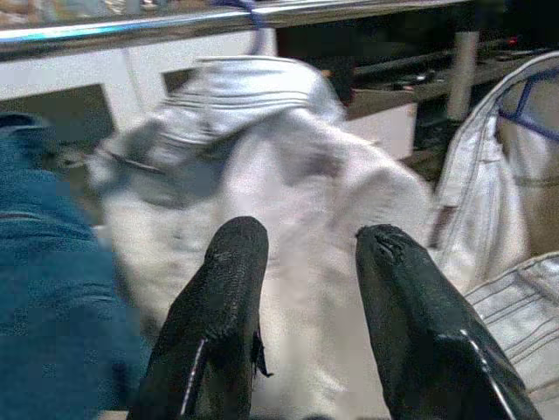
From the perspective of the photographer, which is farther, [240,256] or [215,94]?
[215,94]

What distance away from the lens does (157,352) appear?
6.0cm

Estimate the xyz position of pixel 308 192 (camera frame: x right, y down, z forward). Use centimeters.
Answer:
(2.2, -1.4, 29.0)

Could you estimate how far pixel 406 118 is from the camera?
3.613 feet

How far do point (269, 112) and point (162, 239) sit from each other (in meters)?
0.16

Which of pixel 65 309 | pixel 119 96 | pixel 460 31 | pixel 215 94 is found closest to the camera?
pixel 65 309

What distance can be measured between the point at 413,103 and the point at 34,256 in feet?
3.69

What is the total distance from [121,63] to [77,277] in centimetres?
64.3

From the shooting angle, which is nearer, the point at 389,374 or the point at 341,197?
the point at 389,374

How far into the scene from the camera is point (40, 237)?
0.533 ft

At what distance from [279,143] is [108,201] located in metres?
0.17

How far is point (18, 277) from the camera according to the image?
0.521ft

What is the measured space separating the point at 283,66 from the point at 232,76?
36 millimetres

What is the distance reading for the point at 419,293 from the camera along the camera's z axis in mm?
65

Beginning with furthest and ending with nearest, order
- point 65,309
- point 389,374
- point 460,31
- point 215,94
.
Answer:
point 460,31
point 215,94
point 65,309
point 389,374

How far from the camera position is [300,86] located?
0.26m

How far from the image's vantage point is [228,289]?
6.6cm

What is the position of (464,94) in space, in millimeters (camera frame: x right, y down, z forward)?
(221, -138, 427)

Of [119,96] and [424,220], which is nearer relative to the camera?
[424,220]

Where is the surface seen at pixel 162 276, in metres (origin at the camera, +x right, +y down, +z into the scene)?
(-0.112, 0.063, 0.333)

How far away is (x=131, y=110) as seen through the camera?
72.9 cm

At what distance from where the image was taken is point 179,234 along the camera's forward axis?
0.33 meters

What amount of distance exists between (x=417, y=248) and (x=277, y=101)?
0.671ft
